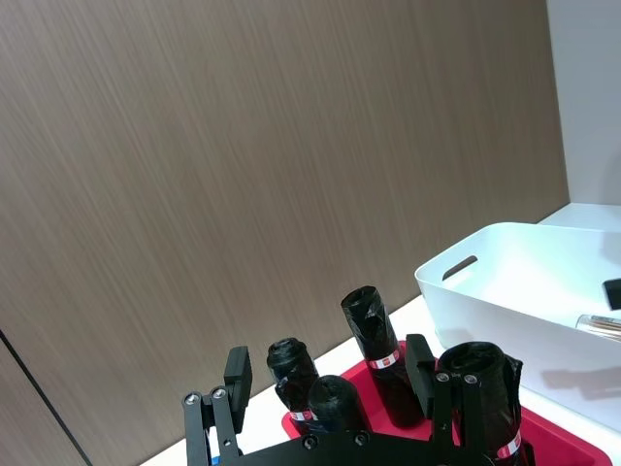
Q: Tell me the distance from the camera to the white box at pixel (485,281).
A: Roughly 58.9cm from the viewpoint.
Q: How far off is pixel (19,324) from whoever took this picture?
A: Around 43.1cm.
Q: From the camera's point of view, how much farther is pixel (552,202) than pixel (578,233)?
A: Pixel (552,202) is farther by 31.3cm.
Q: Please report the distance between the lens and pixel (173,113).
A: The camera is 47.5cm from pixel (173,113).
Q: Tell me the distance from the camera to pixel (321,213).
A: About 58.1cm from the camera.
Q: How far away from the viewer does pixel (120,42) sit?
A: Pixel (120,42) sits about 44.2cm away.
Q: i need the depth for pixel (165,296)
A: Roughly 49.7cm from the viewpoint.
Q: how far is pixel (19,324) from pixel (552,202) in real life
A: About 93.6cm.
